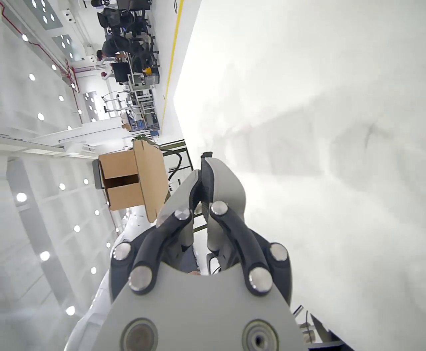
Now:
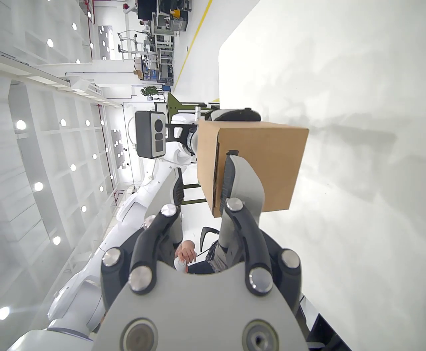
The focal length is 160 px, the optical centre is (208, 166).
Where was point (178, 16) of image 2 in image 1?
[150, 72]
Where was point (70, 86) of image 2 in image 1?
[64, 151]
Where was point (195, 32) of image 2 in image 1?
[167, 82]
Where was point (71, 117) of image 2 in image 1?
[69, 180]
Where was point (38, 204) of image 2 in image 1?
[47, 274]
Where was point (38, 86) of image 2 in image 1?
[35, 157]
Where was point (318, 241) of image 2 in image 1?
[264, 229]
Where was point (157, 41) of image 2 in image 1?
[137, 96]
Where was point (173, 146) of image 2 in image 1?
hidden
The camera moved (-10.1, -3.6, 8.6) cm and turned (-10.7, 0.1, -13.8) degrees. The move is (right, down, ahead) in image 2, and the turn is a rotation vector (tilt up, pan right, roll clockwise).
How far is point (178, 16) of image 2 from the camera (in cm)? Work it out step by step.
Same point in image 1: (150, 72)
Lens distortion: too large to triangulate
Depth by eye ~ 260.7 cm
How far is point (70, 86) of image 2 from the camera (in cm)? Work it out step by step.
Same point in image 1: (64, 151)
Lens distortion: too large to triangulate
Depth by eye ~ 374.6 cm
